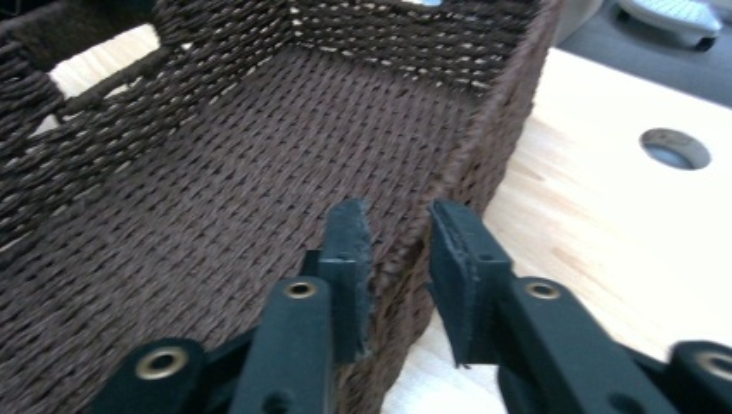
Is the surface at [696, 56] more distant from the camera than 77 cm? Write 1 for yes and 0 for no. 1
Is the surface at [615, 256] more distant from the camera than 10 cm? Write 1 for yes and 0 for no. 1
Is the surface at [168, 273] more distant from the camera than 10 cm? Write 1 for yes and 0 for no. 1
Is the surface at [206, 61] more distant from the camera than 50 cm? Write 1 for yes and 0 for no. 0
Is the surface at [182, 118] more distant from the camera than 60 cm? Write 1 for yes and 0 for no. 0
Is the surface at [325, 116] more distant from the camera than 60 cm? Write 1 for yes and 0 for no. 0
